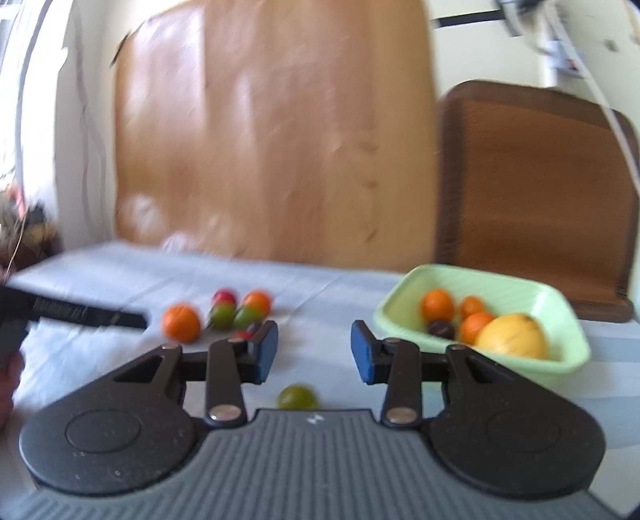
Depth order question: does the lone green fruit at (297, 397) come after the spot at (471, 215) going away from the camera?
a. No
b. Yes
a
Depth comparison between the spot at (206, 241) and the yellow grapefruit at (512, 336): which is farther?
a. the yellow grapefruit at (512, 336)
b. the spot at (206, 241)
b
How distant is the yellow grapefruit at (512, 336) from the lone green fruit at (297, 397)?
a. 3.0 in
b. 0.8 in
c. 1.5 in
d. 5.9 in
d
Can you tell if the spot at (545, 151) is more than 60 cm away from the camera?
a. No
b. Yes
a
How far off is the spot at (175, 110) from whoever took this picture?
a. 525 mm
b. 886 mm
a
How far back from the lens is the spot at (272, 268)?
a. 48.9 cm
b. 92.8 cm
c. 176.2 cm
a
